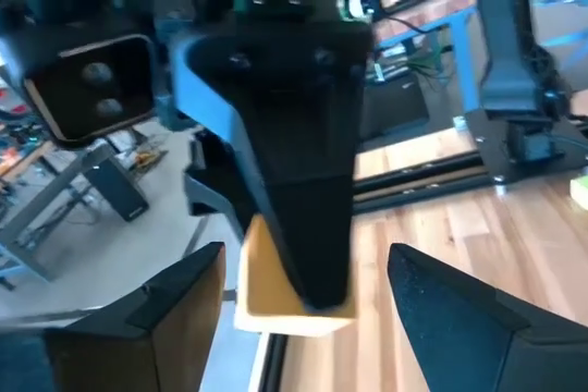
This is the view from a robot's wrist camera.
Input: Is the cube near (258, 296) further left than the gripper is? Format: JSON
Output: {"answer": true}
